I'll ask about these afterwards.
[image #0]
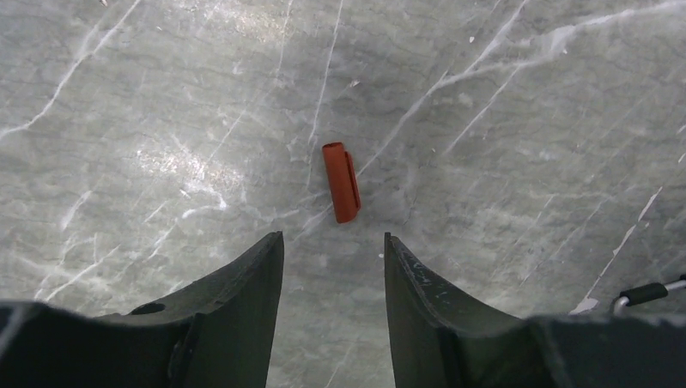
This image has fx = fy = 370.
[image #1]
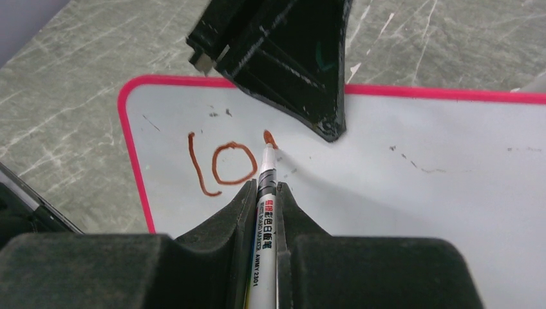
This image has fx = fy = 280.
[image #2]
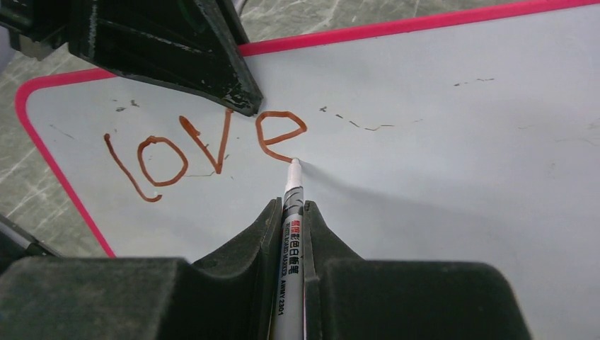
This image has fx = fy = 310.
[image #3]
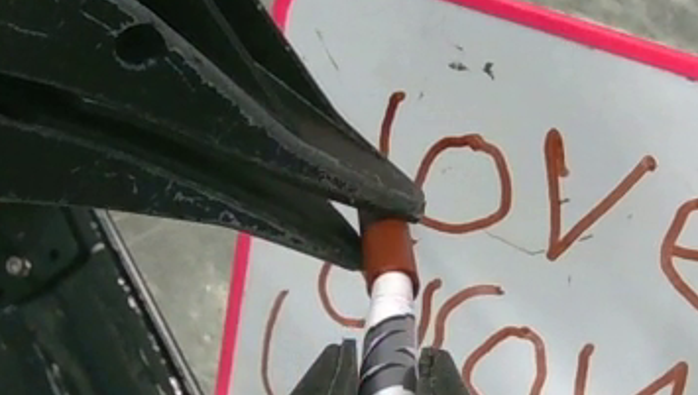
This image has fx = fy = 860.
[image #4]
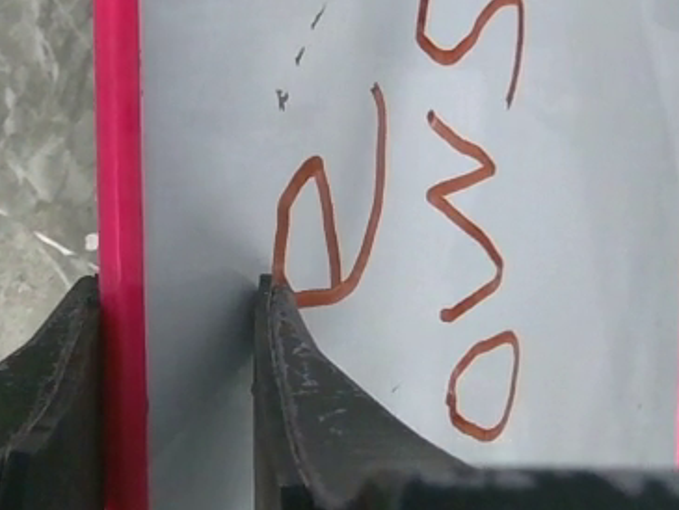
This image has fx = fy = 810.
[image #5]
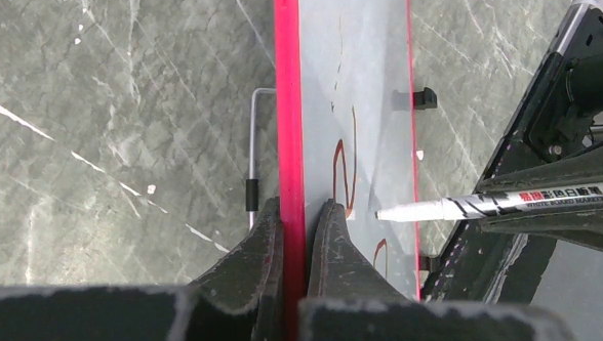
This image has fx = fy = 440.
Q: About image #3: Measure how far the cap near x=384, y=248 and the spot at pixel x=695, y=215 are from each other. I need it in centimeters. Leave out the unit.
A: 11.5
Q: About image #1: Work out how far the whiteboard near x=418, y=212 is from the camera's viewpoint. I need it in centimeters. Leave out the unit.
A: 19.1
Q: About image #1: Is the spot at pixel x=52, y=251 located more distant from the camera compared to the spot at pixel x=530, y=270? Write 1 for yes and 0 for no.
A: 0
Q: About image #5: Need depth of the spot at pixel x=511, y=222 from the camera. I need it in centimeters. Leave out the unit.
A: 17.6
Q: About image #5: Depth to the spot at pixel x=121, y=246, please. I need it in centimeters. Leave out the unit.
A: 33.8
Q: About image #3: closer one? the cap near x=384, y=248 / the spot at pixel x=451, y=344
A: cap near x=384, y=248
